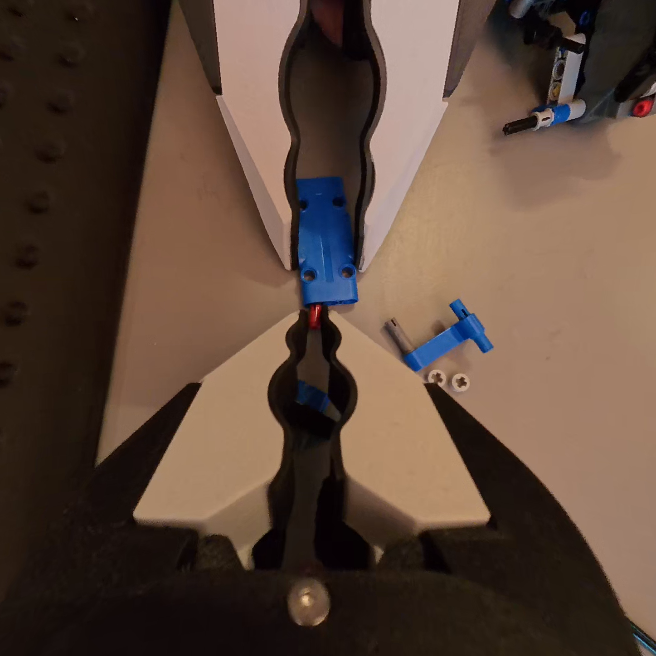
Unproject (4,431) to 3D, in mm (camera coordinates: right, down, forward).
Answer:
(-108, 35, 114)

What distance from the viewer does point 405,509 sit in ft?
0.210

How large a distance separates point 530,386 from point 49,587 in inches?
6.48

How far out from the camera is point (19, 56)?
0.147 meters

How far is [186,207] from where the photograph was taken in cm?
16.1

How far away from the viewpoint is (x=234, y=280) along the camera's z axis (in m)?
0.155

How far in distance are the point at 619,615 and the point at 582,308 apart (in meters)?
0.143

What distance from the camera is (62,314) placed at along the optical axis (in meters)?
0.128

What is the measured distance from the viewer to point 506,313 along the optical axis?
0.163 m

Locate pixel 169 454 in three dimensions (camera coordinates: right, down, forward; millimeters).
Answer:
(-33, 26, 72)

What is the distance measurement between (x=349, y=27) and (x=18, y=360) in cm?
16.7

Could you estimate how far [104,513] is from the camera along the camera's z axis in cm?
6.0

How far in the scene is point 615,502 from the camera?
147 millimetres

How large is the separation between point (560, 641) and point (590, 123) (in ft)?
0.727

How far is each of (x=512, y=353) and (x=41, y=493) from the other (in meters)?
0.184

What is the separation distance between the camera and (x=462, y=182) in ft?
0.578

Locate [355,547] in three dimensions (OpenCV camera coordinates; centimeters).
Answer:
(1.0, 8.4, 13.4)
